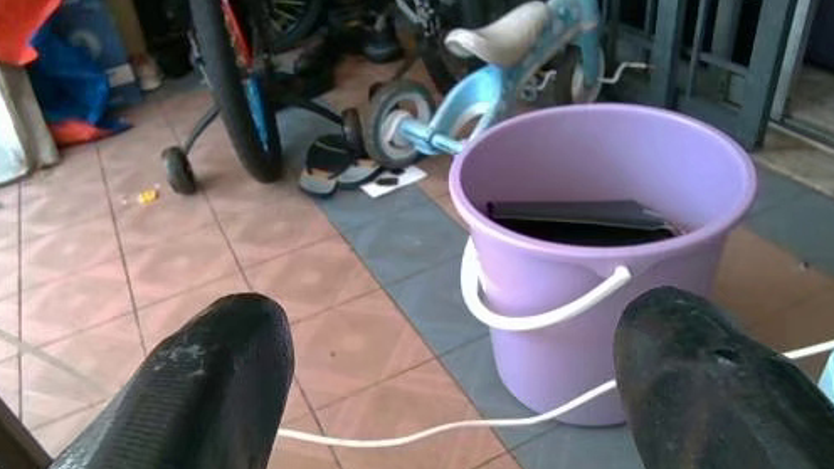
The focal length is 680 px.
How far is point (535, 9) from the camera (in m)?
1.268
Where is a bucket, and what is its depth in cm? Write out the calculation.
Pixel: (548, 298)
Opposite edges: (464, 297), (747, 155)
Apparent size = √((747 − 464)² + (297 − 155)²) = 317 px
True size ≈ 36.1 cm
Depth = focal length × true size ÷ apparent size = 680 × 36.1 ÷ 317 = 77.4 cm
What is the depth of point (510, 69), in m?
1.258
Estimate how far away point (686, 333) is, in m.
0.084
